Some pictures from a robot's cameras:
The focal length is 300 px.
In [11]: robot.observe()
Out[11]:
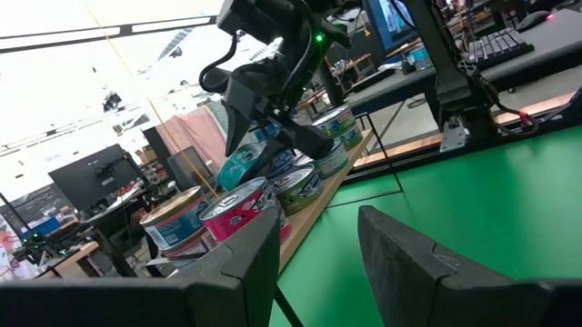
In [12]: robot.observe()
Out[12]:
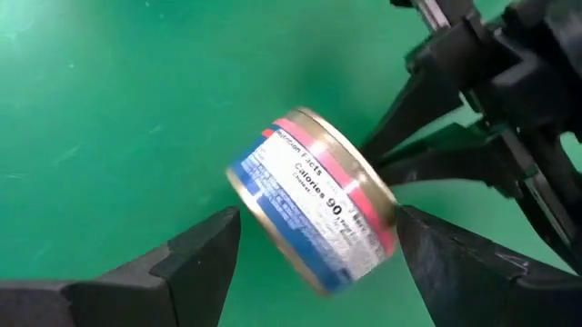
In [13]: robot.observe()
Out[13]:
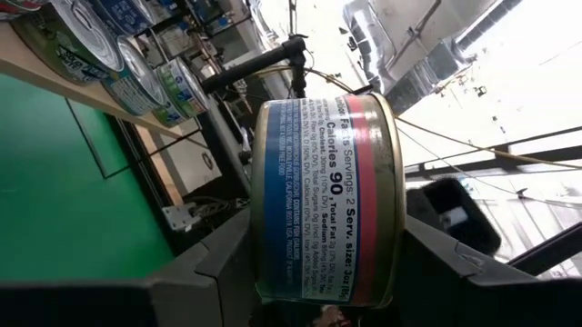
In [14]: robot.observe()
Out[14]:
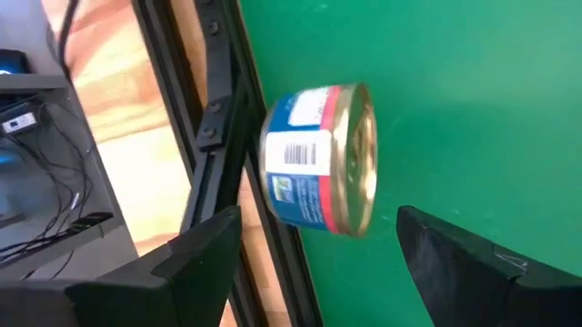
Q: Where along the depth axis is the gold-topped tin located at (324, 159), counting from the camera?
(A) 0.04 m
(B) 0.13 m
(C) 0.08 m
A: B
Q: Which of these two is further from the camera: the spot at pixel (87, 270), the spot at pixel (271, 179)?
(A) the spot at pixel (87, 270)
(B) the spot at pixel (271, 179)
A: A
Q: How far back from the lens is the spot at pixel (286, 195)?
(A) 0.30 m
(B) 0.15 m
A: B
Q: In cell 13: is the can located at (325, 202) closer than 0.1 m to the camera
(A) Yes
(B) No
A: A
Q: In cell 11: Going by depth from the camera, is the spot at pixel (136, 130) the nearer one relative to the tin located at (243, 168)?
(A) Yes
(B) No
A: B
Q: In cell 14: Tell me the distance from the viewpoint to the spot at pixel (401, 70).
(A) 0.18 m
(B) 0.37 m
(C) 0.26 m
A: A
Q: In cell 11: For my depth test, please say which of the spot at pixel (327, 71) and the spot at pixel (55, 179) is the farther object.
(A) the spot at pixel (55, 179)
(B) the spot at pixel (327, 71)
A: A
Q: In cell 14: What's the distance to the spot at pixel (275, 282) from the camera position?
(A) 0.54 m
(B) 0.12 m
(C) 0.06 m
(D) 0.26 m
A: D
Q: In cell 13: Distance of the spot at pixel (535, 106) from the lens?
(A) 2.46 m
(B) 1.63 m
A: A
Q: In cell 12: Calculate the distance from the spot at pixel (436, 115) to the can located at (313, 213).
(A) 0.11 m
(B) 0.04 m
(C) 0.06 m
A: C
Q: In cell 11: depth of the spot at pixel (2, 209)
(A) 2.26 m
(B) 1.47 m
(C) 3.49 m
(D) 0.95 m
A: C
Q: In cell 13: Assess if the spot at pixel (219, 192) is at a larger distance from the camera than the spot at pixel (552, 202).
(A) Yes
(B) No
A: B
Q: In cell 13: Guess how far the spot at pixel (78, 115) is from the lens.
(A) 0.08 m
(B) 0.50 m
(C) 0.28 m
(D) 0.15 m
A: B
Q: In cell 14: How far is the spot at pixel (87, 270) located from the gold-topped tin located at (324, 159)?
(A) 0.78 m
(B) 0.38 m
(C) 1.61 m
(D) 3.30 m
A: C
